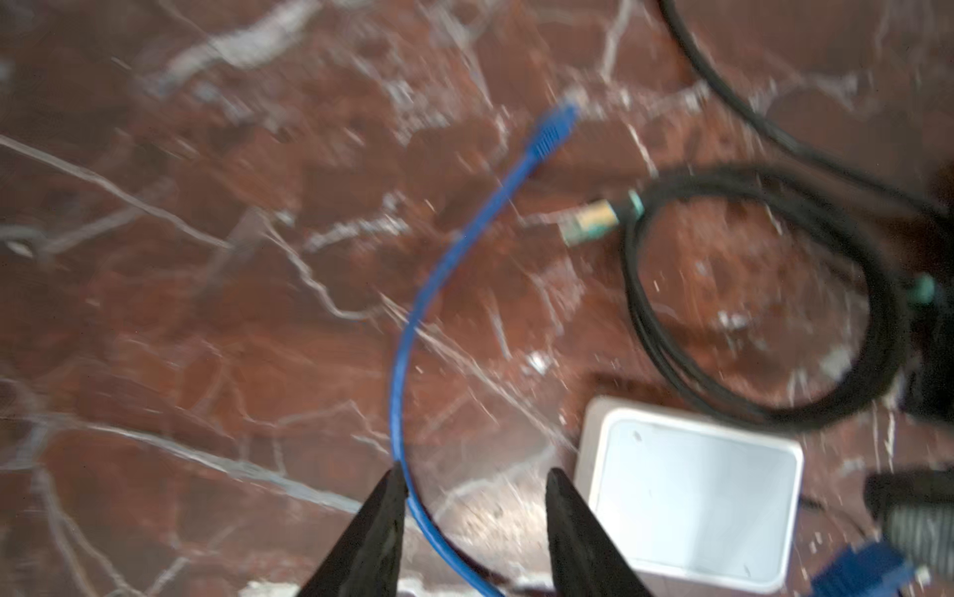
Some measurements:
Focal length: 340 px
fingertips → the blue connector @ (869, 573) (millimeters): 174
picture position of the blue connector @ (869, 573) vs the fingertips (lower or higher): lower
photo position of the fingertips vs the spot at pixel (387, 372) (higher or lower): lower
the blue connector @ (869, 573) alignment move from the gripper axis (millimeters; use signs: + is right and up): [160, -66]
